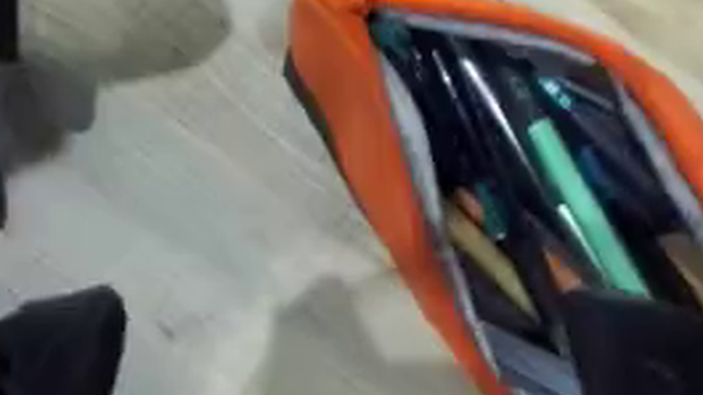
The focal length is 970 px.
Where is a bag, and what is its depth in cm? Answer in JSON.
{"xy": [489, 112], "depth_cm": 34.9}
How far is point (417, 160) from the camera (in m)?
0.303
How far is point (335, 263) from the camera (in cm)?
40.1
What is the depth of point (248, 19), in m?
0.403
